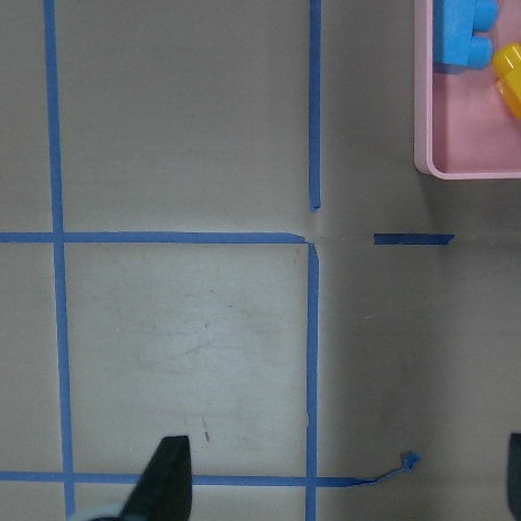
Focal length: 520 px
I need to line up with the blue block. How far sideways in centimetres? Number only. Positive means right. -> 11.0
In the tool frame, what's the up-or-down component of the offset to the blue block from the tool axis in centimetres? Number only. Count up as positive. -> 22.3
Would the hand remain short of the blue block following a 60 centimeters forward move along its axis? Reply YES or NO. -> NO
